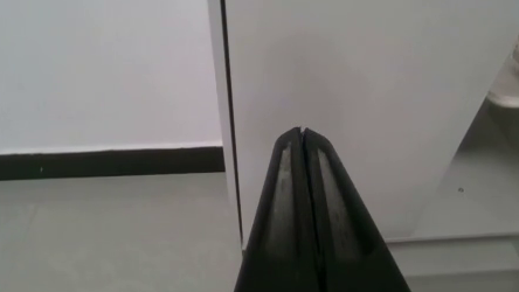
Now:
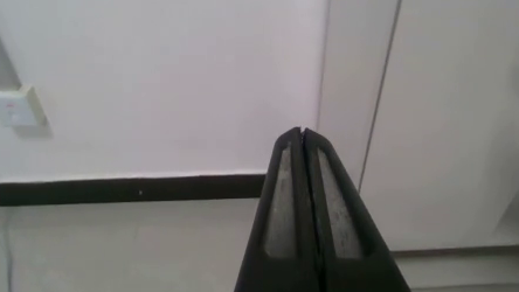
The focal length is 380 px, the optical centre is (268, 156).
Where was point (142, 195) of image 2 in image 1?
[38, 172]
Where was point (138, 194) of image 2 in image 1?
[34, 171]
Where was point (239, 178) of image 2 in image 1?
[148, 153]
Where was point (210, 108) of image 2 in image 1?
[95, 71]
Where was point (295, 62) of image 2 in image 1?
[188, 13]
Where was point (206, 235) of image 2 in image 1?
[108, 219]
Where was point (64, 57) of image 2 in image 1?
out of view
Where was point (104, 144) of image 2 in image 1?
out of view
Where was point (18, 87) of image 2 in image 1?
out of view
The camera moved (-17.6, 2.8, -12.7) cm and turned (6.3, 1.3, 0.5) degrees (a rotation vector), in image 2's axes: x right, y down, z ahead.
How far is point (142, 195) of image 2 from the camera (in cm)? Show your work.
Match in image 1: (38, 172)
Lens distortion: small
Corrected for the turn = (38, 172) rotated by (-6.3, -1.3, -0.5) degrees = (24, 217)
Disparity in x = 24 − 142 = -118 px
Pixels from centre = 24 − 268 = -244 px
Depth = (focal length × move right − pixels from centre × move ahead) ÷ disparity = (380 × (-17.6) − (-244) × (-12.7)) ÷ (-118) = (-6688 − 3098.8) ÷ (-118) = -9786.8 ÷ (-118) = 82.9 cm
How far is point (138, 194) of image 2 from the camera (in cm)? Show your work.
Match in image 1: (34, 171)
Lens distortion: small
Corrected for the turn = (34, 171) rotated by (-6.3, -1.3, -0.5) degrees = (20, 216)
Disparity in x = 20 − 138 = -118 px
Pixels from centre = 20 − 268 = -248 px
Depth = (focal length × move right − pixels from centre × move ahead) ÷ disparity = (380 × (-17.6) − (-248) × (-12.7)) ÷ (-118) = (-6688 − 3149.6) ÷ (-118) = -9837.6 ÷ (-118) = 83.4 cm
